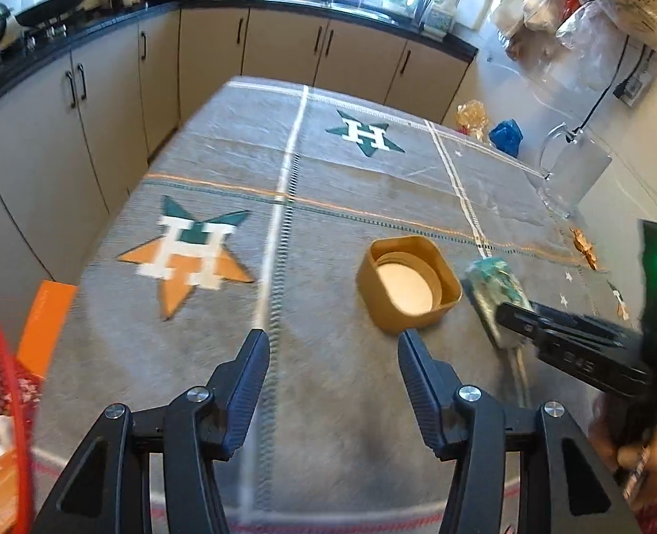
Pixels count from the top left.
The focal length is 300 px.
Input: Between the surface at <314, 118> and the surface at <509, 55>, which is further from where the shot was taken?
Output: the surface at <509, 55>
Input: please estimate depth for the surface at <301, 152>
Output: approximately 0.302 metres
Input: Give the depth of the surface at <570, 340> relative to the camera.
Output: approximately 0.128 metres
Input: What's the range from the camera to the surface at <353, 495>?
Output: approximately 0.131 metres
